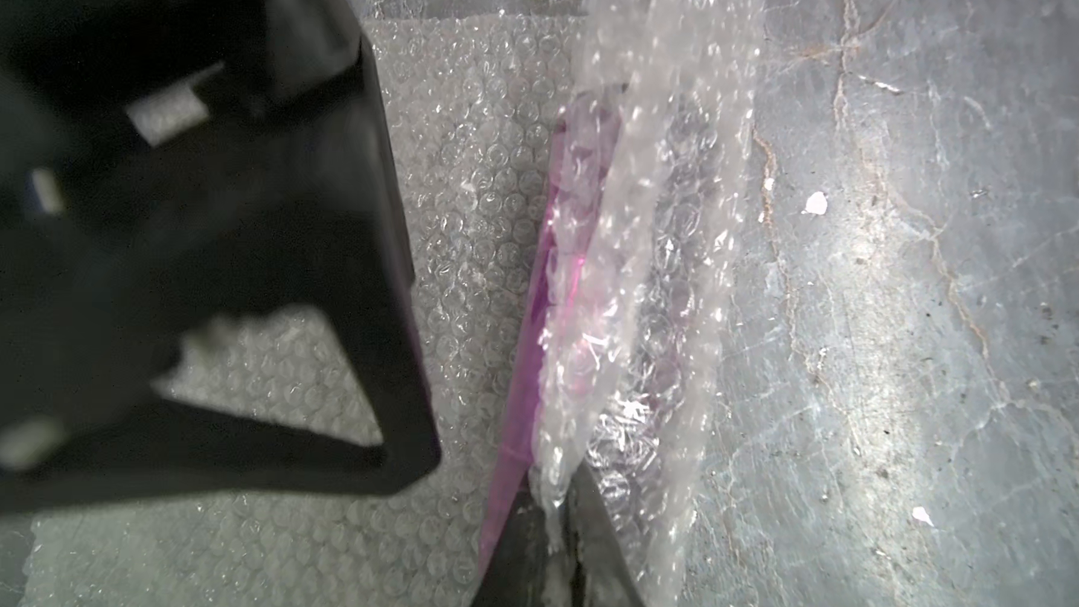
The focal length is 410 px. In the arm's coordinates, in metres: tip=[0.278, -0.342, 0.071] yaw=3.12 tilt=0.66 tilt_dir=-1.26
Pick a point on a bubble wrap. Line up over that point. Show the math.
Bubble wrap: pixel (223, 568)
Where the gripper would land: (553, 497)
Offset right in the image ~ -0.164 m
Offset up in the image ~ -0.059 m
Image right, in the arm's axes = (cos(yaw), sin(yaw)) = (cos(3.12), sin(3.12)) = (-1.000, 0.022)
Image up, in the arm's axes = (-sin(yaw), cos(yaw)) = (-0.022, -1.000)
Move = offset right * image right + offset up * image up = -0.164 * (-1.000, 0.022) + (-0.059) * (-0.022, -1.000) = (0.165, 0.055) m
New position = tip + move = (0.278, -0.342) + (0.165, 0.055) = (0.443, -0.287) m
Distance to move = sqrt(0.165**2 + 0.055**2) = 0.174 m
Lined up before the move (within 0.02 m)? 0.174 >= 0.02, so no
